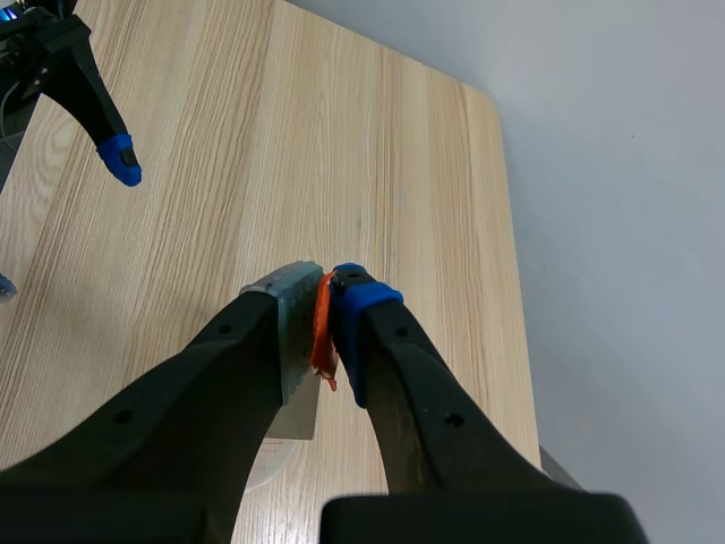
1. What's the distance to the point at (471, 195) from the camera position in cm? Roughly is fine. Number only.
66
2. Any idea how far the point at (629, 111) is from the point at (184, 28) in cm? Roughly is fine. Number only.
63
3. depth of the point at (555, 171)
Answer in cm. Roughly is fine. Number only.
78
